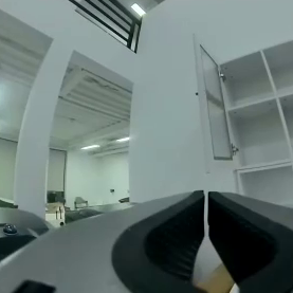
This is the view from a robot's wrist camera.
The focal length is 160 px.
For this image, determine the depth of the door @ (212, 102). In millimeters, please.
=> 634 millimeters
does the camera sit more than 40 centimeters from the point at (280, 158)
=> yes
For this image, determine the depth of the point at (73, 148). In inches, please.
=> 252.3 inches
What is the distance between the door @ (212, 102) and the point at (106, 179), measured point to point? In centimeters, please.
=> 654.5 centimeters
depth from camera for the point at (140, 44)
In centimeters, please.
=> 201.5 centimeters
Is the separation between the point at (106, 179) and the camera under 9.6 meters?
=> yes
